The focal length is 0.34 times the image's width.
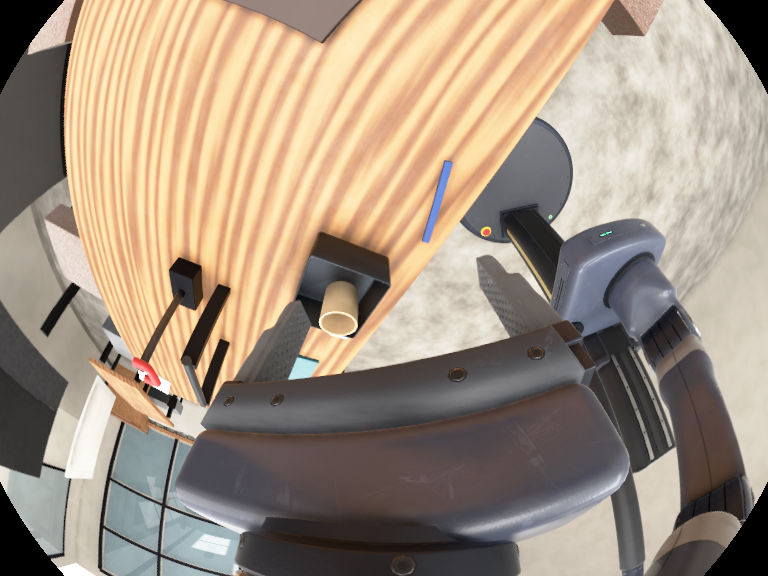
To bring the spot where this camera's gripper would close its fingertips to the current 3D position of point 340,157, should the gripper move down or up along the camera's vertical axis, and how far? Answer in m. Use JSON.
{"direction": "up", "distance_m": 0.208}

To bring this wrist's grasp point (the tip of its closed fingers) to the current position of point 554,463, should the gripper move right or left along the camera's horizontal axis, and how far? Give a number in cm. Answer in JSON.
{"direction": "right", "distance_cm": 2.7}

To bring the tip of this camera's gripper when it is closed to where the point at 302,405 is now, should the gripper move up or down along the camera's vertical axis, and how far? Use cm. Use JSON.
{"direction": "down", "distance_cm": 2.8}

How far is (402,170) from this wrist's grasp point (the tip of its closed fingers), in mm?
302

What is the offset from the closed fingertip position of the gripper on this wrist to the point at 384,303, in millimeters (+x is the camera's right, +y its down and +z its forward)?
(-1, 32, 442)

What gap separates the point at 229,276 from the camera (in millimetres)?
527

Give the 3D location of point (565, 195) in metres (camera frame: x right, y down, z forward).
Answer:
(0.792, -0.403, 0.888)

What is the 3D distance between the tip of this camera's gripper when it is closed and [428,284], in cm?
145.3

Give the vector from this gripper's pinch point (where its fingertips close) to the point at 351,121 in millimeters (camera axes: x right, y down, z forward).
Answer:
(-51, -251, 173)

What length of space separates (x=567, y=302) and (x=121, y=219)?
3.372ft

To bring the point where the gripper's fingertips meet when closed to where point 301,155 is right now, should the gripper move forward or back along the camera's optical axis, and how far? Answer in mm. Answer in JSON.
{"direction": "forward", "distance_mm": 205}

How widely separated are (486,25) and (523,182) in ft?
2.529

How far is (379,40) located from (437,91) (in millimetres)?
115

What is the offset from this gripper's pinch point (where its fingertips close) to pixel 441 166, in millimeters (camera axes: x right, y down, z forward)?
(91, -200, 225)

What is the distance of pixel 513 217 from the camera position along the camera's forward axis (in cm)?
92.5

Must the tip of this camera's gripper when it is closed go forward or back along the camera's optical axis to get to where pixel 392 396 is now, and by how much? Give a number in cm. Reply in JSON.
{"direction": "back", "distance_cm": 9.8}

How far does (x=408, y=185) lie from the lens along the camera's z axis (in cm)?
40.5

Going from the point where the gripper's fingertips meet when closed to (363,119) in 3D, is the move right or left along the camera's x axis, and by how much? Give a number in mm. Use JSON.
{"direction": "left", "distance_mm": 33}

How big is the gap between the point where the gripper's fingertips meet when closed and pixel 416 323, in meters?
1.721

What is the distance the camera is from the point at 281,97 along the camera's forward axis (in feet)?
0.957
